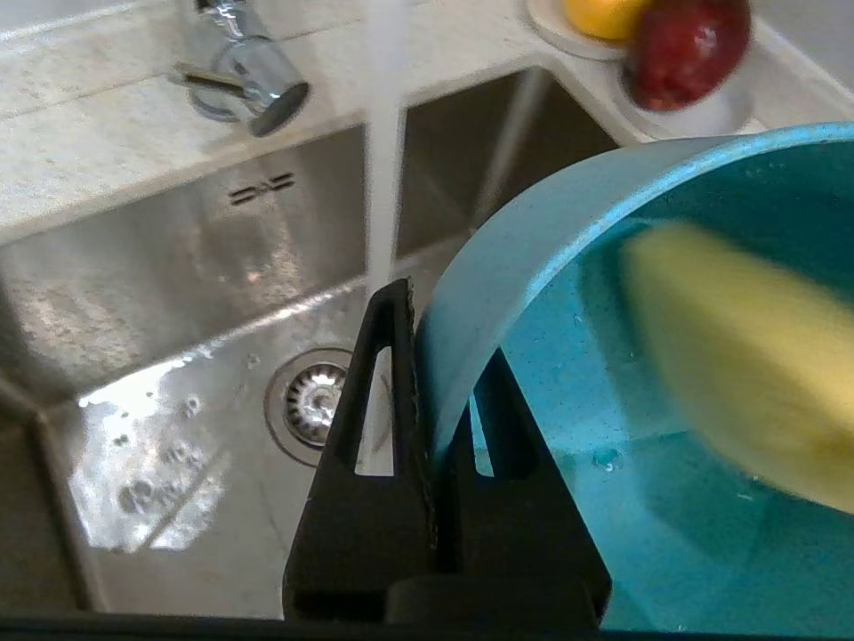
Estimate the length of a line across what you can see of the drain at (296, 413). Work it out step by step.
Actual size ≈ 10.2 cm
Opposite edges: (285, 451), (317, 349)
Size in pixels = √((317 − 285)² + (451 − 349)²) = 107 px
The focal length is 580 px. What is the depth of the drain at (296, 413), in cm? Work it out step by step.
Depth = focal length × actual size ÷ size in pixels = 580 × 10.2 ÷ 107 = 55.3 cm
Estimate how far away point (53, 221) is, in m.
0.373
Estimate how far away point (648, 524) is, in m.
0.157
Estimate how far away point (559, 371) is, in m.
0.155
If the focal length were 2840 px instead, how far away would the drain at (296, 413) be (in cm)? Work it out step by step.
Depth = focal length × actual size ÷ size in pixels = 2840 × 10.2 ÷ 107 = 270.7 cm
